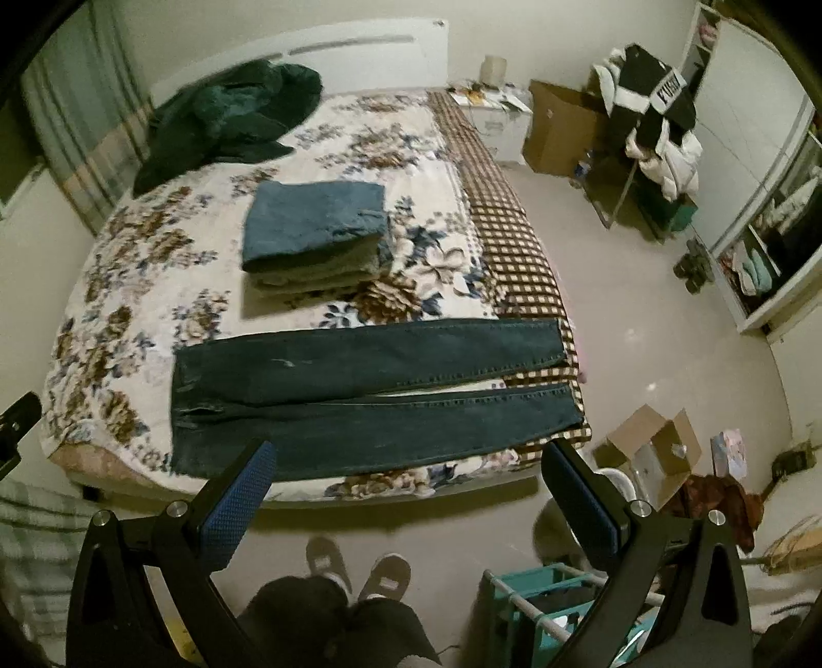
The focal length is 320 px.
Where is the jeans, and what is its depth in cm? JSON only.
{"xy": [298, 390], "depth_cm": 59.1}
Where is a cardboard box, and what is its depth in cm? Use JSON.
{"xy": [569, 126], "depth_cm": 136.5}
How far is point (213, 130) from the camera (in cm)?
86.0
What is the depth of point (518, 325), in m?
0.656
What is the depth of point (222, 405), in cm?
57.5
